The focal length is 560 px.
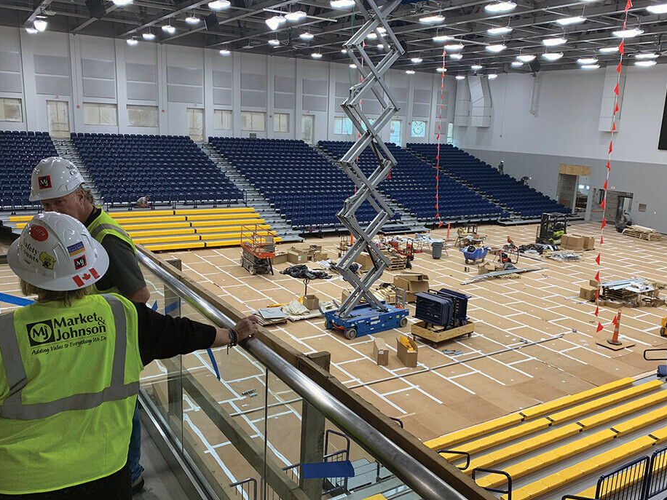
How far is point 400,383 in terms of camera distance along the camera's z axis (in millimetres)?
11547

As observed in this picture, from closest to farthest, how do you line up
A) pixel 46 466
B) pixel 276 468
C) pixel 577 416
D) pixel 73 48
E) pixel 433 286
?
pixel 46 466 → pixel 276 468 → pixel 577 416 → pixel 433 286 → pixel 73 48

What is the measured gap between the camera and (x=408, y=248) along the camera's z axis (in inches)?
867

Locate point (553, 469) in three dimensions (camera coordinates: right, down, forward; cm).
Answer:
(340, 338, 844)

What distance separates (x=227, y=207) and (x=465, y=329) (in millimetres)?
16399

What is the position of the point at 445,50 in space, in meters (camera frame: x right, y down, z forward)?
(5.70, -10.15, 28.66)

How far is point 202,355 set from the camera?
348 centimetres

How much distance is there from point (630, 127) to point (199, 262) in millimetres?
25609

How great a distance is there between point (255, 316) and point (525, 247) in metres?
24.8

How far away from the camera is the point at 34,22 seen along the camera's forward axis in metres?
24.3

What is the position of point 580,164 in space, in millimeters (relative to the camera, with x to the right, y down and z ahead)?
(15446, -5368, 34633)

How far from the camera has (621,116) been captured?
32.2 m

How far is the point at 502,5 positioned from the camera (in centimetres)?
1822

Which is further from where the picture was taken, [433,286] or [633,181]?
[633,181]

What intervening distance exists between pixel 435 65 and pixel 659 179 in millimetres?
15707

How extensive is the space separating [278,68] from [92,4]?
47.3ft

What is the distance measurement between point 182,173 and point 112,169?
3.27 meters

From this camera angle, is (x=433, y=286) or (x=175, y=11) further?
(x=175, y=11)

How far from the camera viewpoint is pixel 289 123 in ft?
120

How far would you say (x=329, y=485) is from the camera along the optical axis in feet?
8.96

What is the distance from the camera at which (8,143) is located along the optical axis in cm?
2633

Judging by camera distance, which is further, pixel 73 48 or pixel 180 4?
pixel 73 48

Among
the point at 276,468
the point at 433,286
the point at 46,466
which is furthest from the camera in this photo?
the point at 433,286
